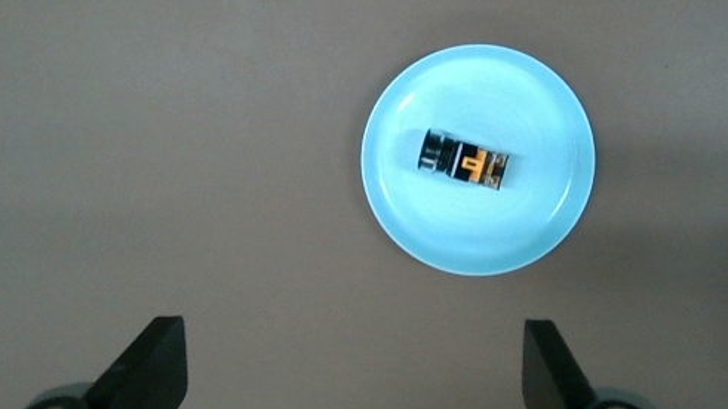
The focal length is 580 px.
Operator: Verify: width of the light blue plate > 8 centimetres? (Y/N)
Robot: Y
